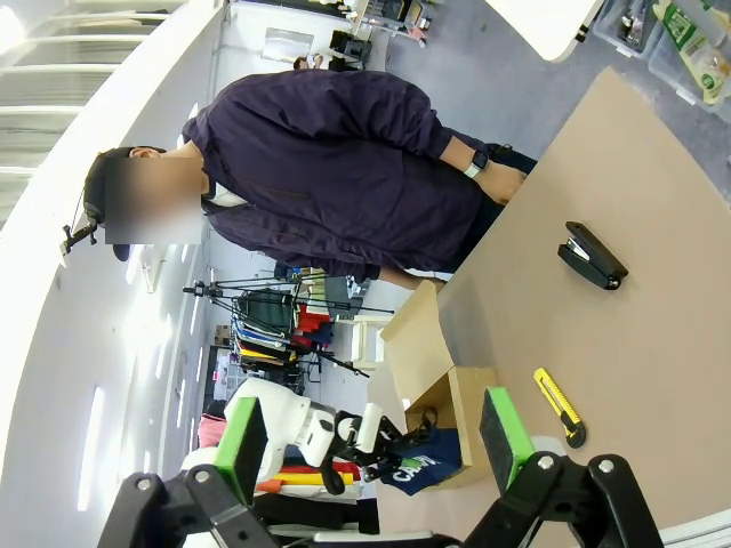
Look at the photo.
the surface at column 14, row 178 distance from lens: 2.53 metres
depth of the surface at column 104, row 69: 3.21 metres
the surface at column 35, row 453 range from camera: 1.93 metres
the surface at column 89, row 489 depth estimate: 2.63 metres
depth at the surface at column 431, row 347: 0.80 metres
